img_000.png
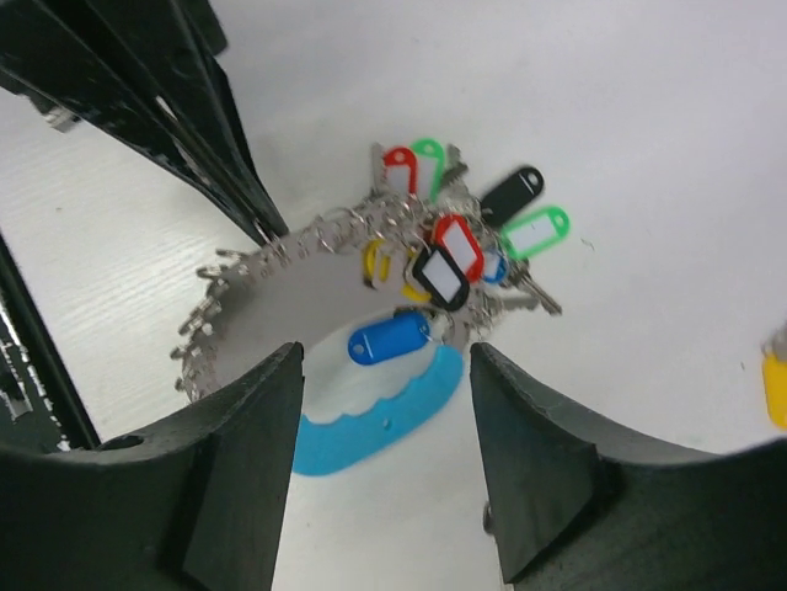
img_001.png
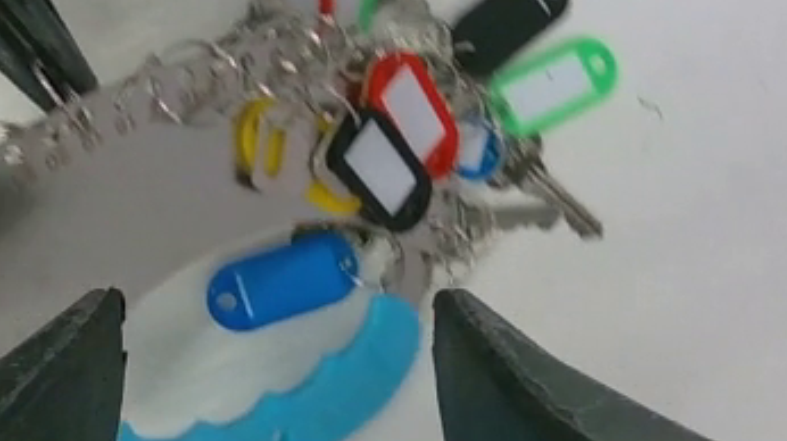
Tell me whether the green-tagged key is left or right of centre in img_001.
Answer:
Right
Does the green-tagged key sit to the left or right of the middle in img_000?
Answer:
Right
